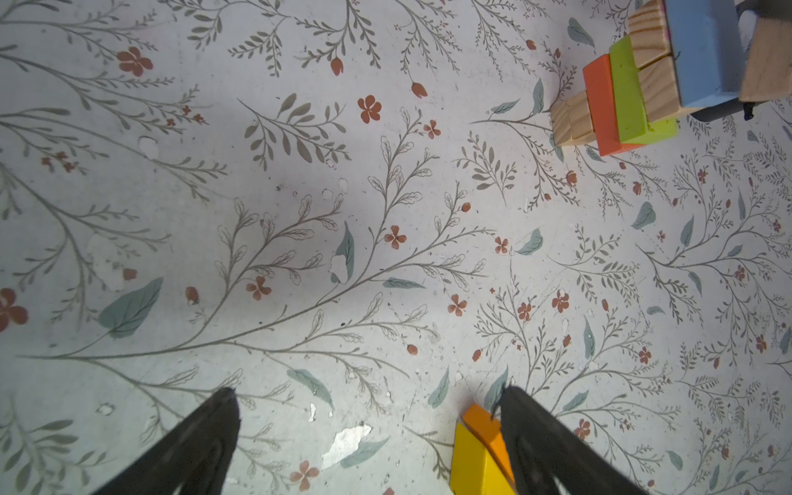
The left/right gap between the gripper fingers and the yellow wedge located at 476,463 measures 63 millimetres right.
To aim directly at the yellow wedge located at 476,463, the end effector must shift, in its own camera frame, down.
Along where the gripper points, the separation between its tips and the yellow wedge located at 476,463 is 32 millimetres.
